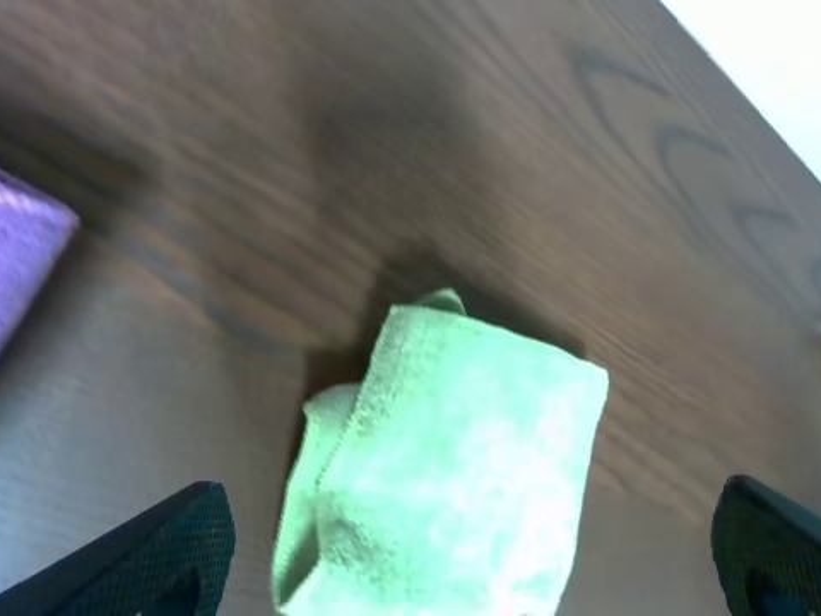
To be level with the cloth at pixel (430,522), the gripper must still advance 4.5 inches.
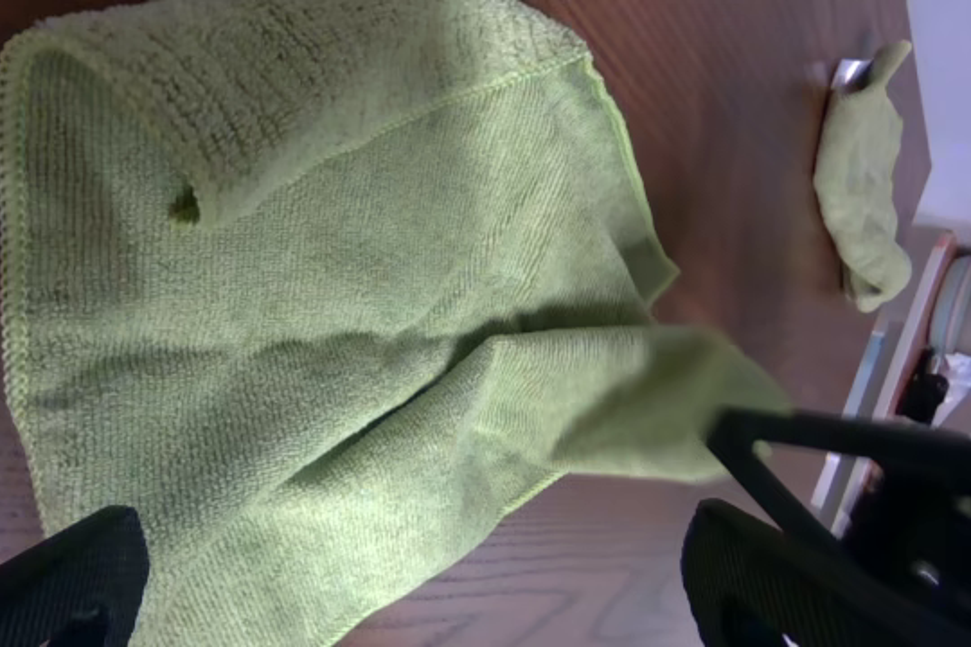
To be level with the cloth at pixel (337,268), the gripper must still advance 3.8 inches.
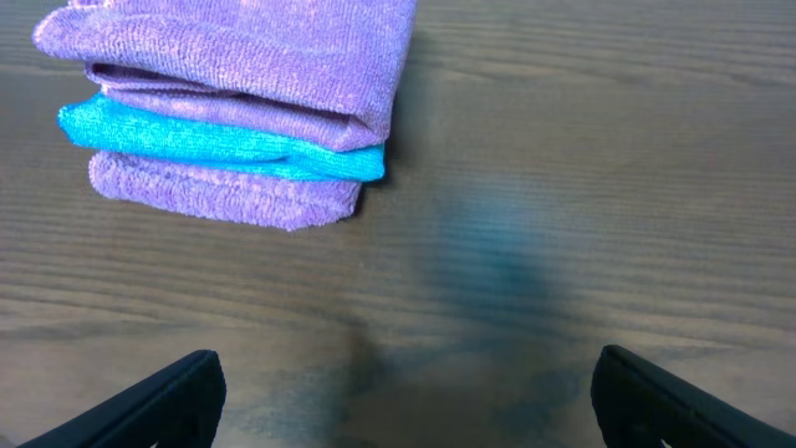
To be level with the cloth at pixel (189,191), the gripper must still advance 5.1 inches.
